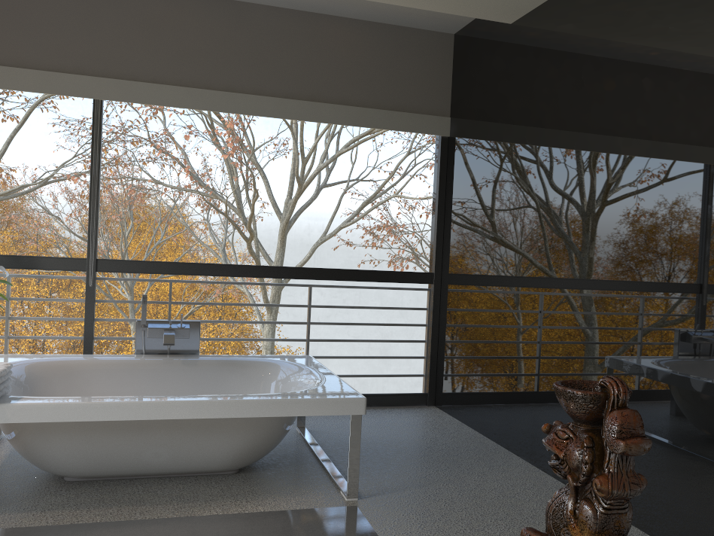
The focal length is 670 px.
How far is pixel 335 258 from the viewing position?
6961 mm

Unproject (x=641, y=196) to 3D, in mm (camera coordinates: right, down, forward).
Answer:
(1342, -339, 3127)

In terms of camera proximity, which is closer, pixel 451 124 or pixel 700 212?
pixel 700 212

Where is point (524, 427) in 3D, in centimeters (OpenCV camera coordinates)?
(102, 97, 406)

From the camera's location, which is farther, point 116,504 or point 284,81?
point 284,81

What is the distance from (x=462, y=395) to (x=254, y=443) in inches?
78.0

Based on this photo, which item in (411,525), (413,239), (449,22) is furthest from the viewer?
(413,239)

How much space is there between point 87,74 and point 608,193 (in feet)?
11.5

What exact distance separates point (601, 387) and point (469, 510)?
2621mm

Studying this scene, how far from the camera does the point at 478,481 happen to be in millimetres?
3617

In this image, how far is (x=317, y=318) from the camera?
22.4 feet

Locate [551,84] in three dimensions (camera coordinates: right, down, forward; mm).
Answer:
(1149, -1080, 3917)

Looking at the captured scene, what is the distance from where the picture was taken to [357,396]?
3280mm

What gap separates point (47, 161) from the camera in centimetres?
637

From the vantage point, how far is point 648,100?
10.2ft

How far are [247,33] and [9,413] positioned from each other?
3178mm

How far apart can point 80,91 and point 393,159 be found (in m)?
3.77

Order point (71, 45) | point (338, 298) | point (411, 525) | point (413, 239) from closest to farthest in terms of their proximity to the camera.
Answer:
1. point (411, 525)
2. point (71, 45)
3. point (338, 298)
4. point (413, 239)

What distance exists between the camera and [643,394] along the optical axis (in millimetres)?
3057

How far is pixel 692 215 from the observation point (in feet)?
9.23

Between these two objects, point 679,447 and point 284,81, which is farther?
point 284,81

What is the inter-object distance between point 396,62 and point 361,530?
11.8ft

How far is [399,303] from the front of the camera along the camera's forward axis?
724cm
